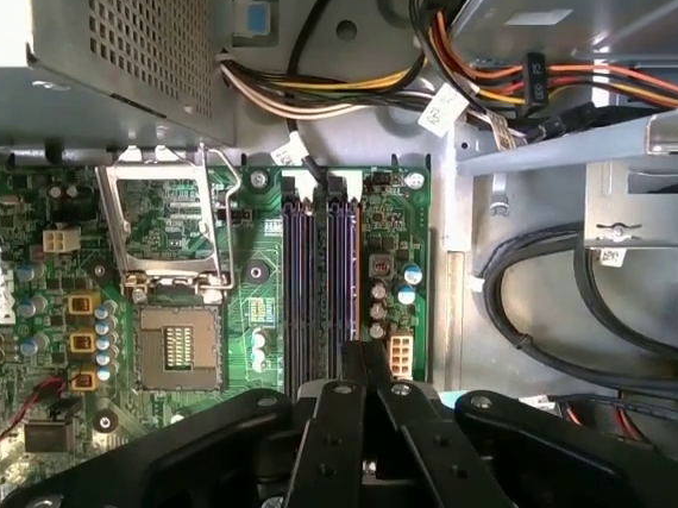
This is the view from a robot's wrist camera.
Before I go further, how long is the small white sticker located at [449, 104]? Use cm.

approximately 1.8 cm

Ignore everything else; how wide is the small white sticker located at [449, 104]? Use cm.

approximately 1.2 cm

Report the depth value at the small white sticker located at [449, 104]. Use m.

approximately 0.188 m

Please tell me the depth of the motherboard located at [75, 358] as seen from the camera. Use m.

approximately 0.223 m

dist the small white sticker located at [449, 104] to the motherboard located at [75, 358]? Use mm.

approximately 206 mm

